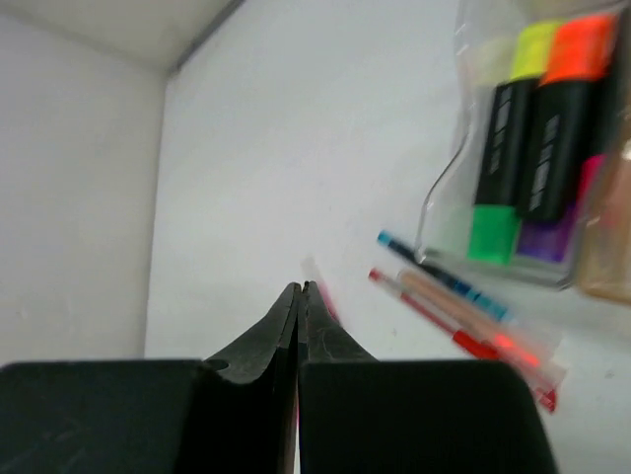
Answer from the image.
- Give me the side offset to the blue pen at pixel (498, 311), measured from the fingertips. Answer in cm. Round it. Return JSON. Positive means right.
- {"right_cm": 12}
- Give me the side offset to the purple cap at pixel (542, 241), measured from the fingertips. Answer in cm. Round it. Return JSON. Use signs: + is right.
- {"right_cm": 12}
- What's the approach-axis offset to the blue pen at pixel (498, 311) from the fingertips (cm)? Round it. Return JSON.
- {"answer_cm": 4}
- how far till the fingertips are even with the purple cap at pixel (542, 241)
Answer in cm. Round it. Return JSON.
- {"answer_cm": 5}
